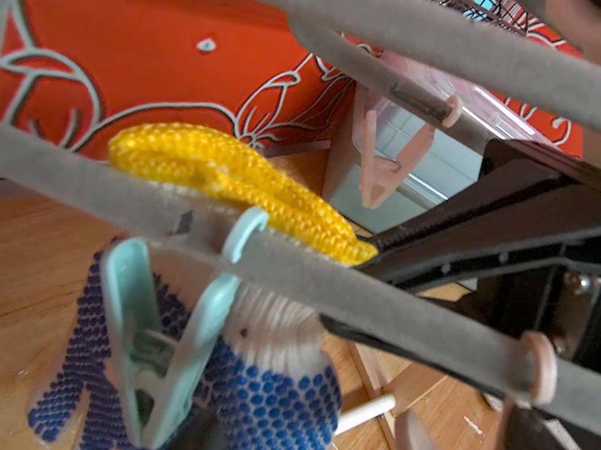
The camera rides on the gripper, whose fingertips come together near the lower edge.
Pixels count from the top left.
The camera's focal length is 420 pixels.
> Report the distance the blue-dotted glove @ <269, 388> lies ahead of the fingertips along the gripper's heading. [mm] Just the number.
21
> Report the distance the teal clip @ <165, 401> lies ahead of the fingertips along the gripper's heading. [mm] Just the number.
11
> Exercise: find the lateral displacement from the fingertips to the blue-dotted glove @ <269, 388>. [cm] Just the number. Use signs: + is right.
-2.6
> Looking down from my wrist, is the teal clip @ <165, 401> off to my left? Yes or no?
yes
